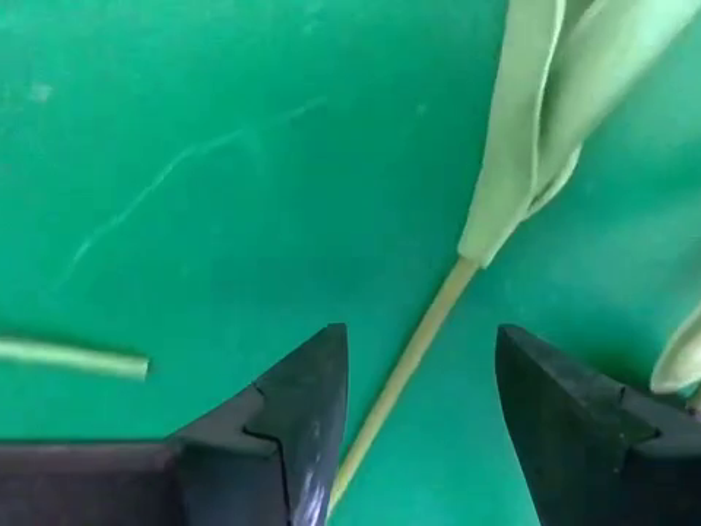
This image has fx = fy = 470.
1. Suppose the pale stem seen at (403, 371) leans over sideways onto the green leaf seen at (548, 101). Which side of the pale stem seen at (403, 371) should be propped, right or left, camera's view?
right
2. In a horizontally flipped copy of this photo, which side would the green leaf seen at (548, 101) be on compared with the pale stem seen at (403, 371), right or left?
left
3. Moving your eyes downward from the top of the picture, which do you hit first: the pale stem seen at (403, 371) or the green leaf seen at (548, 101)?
the green leaf
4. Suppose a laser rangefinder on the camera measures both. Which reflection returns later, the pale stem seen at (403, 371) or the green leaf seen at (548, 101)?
the pale stem
